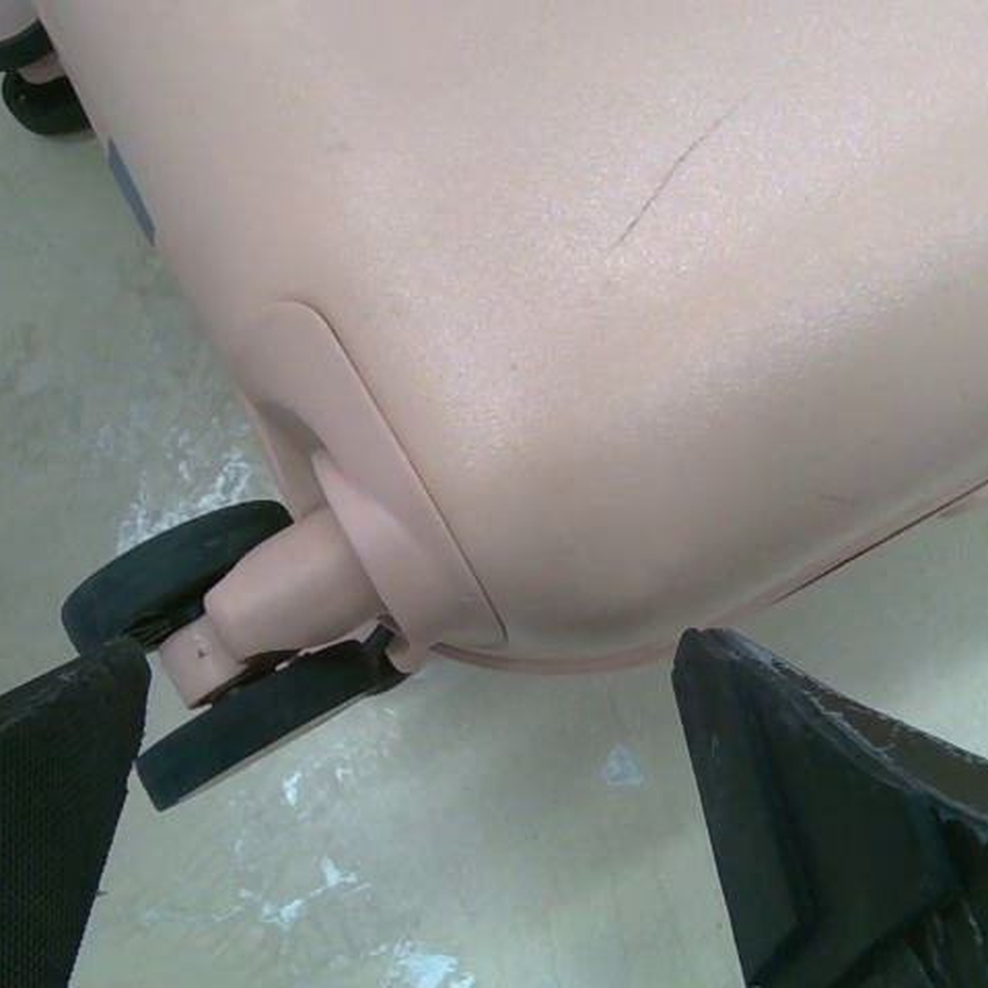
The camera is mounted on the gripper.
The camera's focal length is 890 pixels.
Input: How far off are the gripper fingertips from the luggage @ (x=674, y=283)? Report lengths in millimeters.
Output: 73
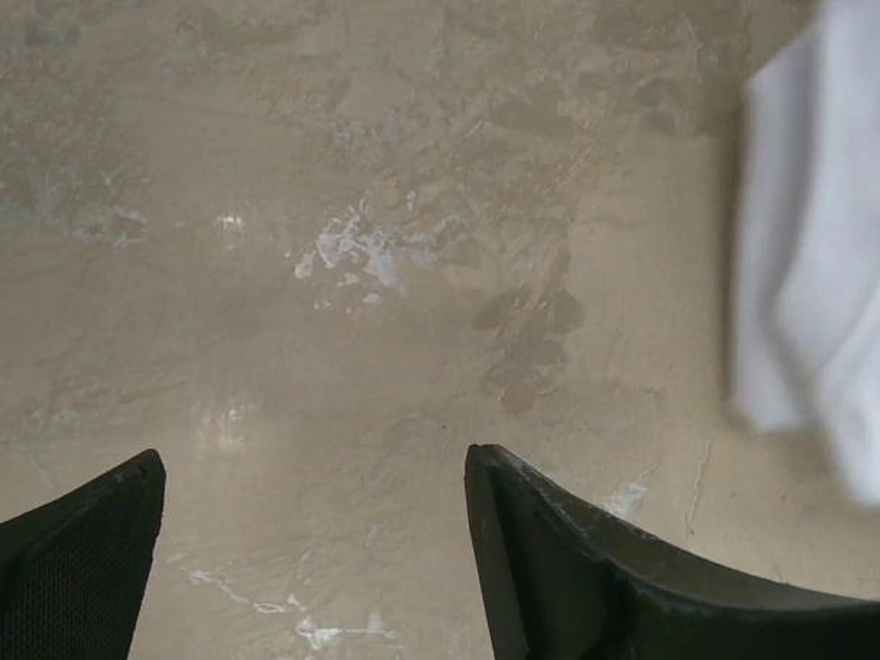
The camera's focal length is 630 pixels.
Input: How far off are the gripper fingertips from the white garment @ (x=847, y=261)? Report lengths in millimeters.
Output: 244
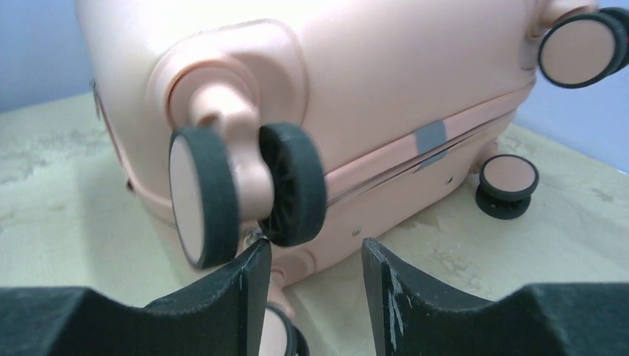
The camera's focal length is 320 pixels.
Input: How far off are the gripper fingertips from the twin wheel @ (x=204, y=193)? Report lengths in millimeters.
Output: 62
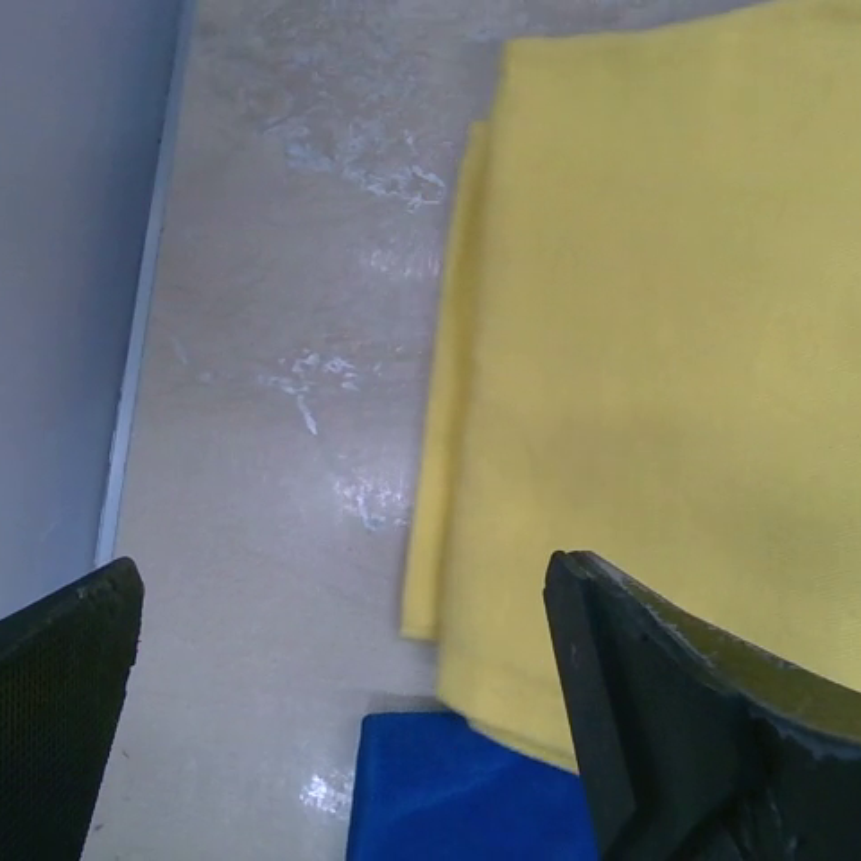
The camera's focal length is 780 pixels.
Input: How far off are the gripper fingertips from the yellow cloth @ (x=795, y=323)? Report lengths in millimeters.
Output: 222
